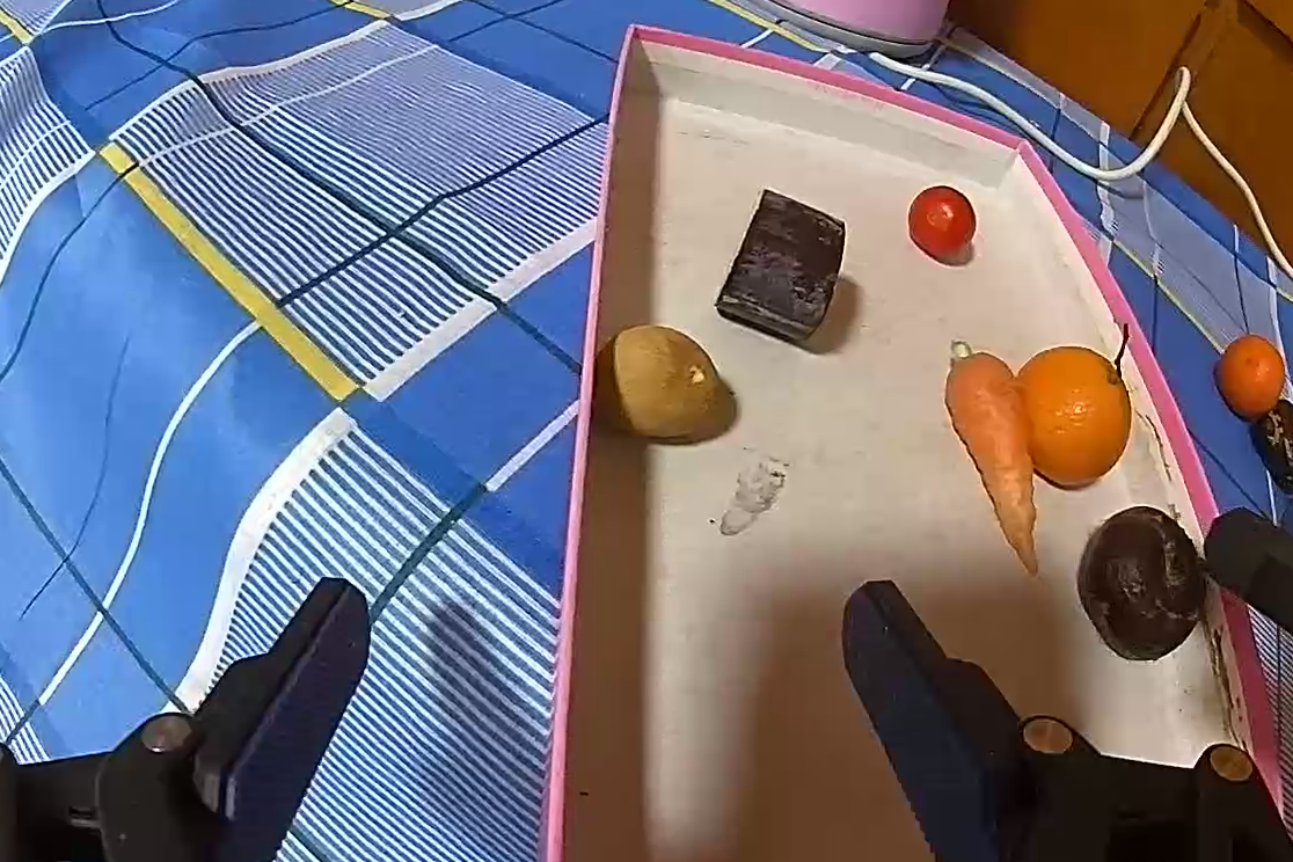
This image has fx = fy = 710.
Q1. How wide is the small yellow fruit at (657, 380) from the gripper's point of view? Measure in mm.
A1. 30 millimetres

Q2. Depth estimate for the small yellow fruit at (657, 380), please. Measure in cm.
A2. Maybe 15.3 centimetres.

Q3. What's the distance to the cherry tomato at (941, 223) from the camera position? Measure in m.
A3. That's 0.227 metres.

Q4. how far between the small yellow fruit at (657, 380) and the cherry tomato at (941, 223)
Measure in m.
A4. Approximately 0.143 metres.

